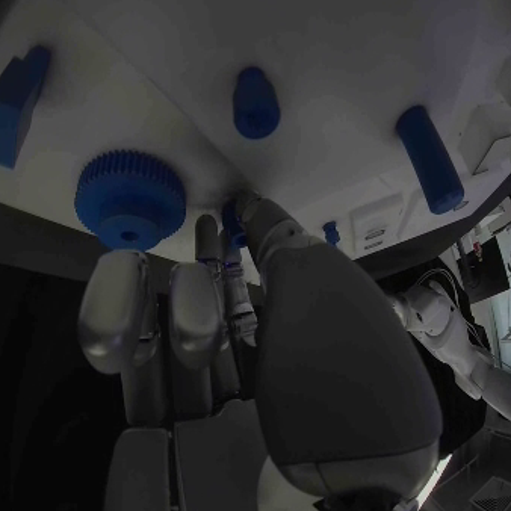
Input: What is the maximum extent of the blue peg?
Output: 2.0 centimeters
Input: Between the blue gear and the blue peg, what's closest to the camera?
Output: The blue peg
